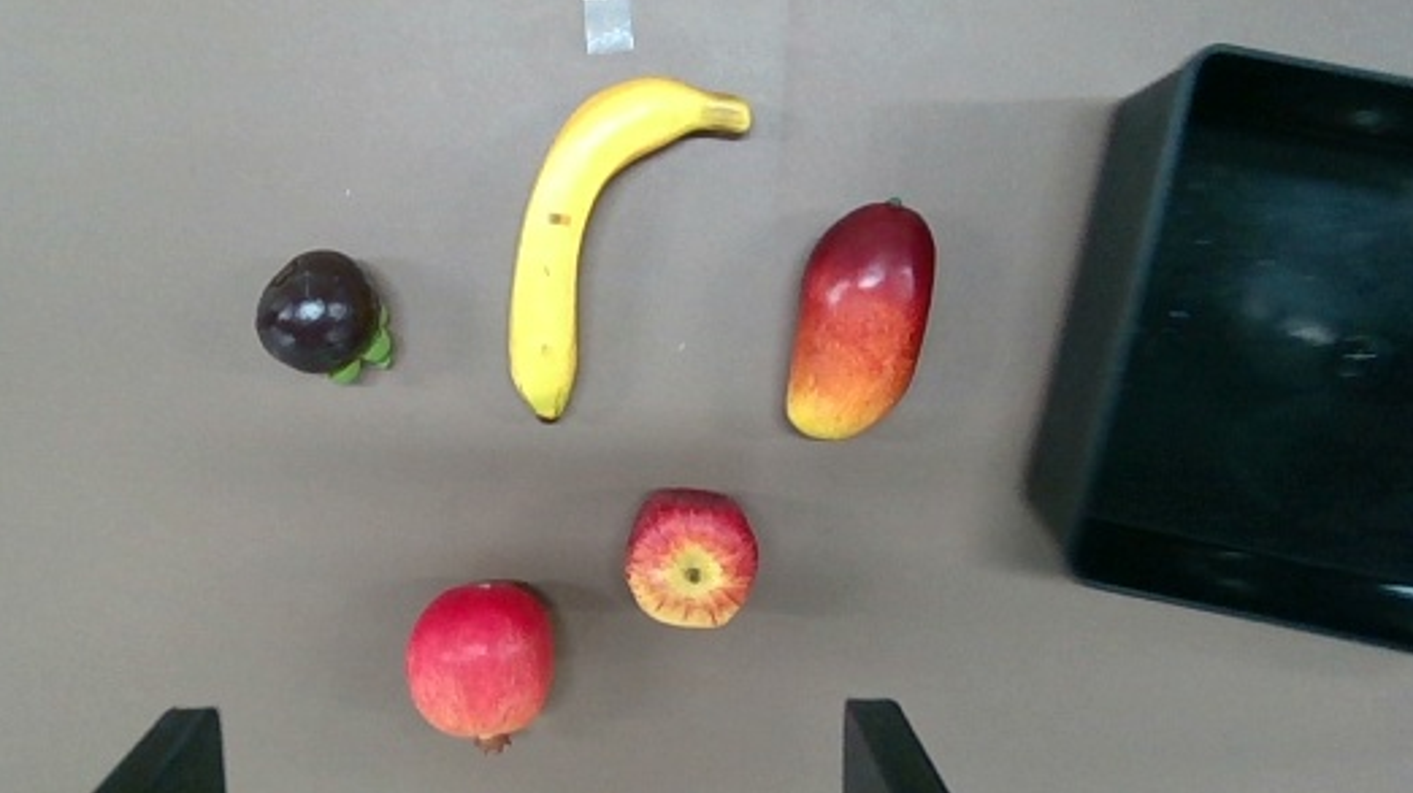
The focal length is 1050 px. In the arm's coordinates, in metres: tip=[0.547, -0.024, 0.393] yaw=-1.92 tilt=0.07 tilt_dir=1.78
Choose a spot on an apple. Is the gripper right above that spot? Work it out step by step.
Apple: pixel (688, 556)
Where the gripper would land: (631, 355)
Offset right in the image ≈ 0.028 m
Offset up in the image ≈ -0.089 m
Image right, in the arm's axes = (cos(yaw), sin(yaw)) = (cos(-1.92), sin(-1.92)) = (-0.342, -0.940)
Image up, in the arm's axes = (-sin(yaw), cos(yaw)) = (0.940, -0.342)
Move = offset right × image right + offset up × image up = 0.028 × (-0.342, -0.940) + (-0.089) × (0.940, -0.342) = (-0.093, 0.004) m
Target = tip + move = (0.547, -0.024) + (-0.093, 0.004) = (0.454, -0.020) m
Length of the move = √((-0.093)² + 0.004²) = 0.093 m
Lined up (within 0.02 m)? 0.093 ≥ 0.02, so no
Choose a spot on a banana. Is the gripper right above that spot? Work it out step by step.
Banana: pixel (558, 225)
Where the gripper would land: (631, 355)
Offset right in the image ≈ -0.033 m
Offset up in the image ≈ 0.070 m
Image right, in the arm's axes = (cos(yaw), sin(yaw)) = (cos(-1.92), sin(-1.92)) = (-0.342, -0.940)
Image up, in the arm's axes = (-sin(yaw), cos(yaw)) = (0.940, -0.342)
Move = offset right × image right + offset up × image up = -0.033 × (-0.342, -0.940) + 0.070 × (0.940, -0.342) = (0.077, 0.007) m
Target = tip + move = (0.547, -0.024) + (0.077, 0.007) = (0.624, -0.017) m
Length of the move = √(0.077² + 0.007²) = 0.077 m
Lined up (within 0.02 m)? 0.077 ≥ 0.02, so no
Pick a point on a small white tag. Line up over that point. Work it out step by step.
Small white tag: pixel (604, 23)
Where the gripper would land: (631, 355)
Offset right in the image ≈ -0.011 m
Offset up in the image ≈ 0.173 m
Image right, in the arm's axes = (cos(yaw), sin(yaw)) = (cos(-1.92), sin(-1.92)) = (-0.342, -0.940)
Image up, in the arm's axes = (-sin(yaw), cos(yaw)) = (0.940, -0.342)
Move = offset right × image right + offset up × image up = -0.011 × (-0.342, -0.940) + 0.173 × (0.940, -0.342) = (0.166, -0.049) m
Target = tip + move = (0.547, -0.024) + (0.166, -0.049) = (0.713, -0.073) m
Length of the move = √(0.166² + (-0.049)²) = 0.173 m
Lined up to begin with (within 0.02 m)? 0.173 ≥ 0.02, so no
